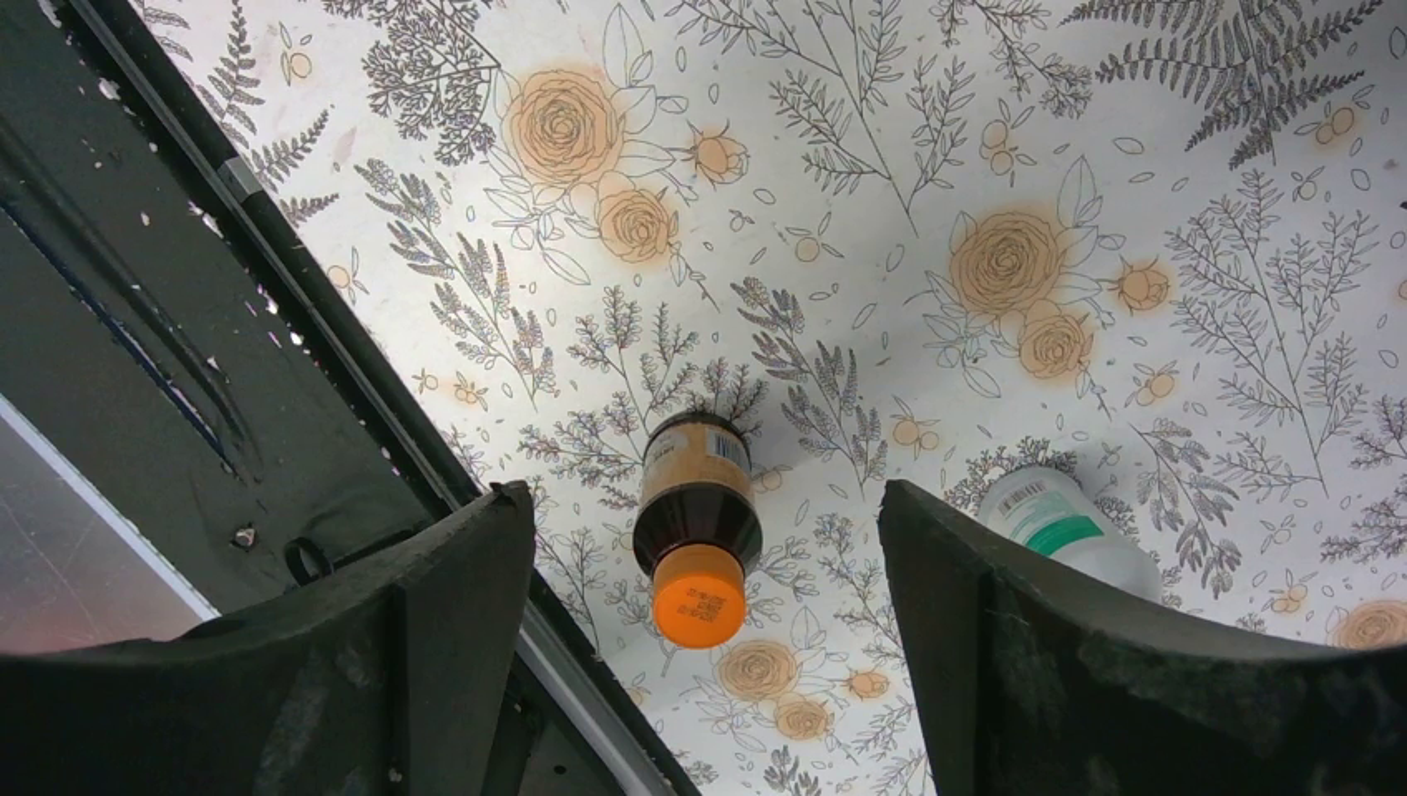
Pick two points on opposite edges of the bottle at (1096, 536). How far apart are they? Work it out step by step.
Physical span ≈ 7.0 cm
Endpoints: (992, 484), (1155, 566)
Span in pixels = √((1155 − 992)² + (566 − 484)²) = 182 px
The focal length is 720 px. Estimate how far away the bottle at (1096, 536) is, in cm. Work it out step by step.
Distance from the camera = focal length × physical span ÷ span in pixels = 720 × 7.0 ÷ 182 = 27.7 cm
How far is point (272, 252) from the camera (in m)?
0.274
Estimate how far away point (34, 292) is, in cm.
26.8
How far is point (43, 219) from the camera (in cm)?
25.9
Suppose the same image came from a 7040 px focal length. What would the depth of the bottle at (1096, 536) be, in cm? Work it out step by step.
Distance from the camera = focal length × physical span ÷ span in pixels = 7040 × 7.0 ÷ 182 = 270.8 cm
